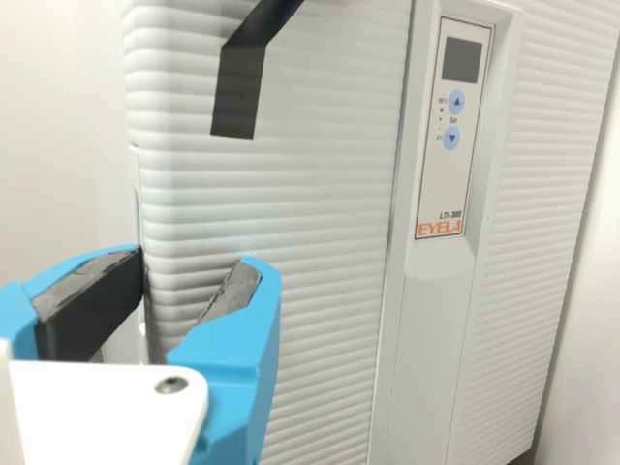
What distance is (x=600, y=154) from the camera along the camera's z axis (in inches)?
11.04
